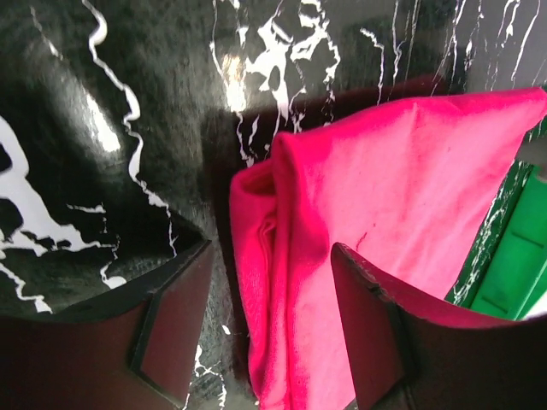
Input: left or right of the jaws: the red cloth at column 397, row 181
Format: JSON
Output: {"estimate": "right"}
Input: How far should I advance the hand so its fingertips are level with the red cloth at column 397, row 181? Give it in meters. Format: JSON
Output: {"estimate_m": 0.047}
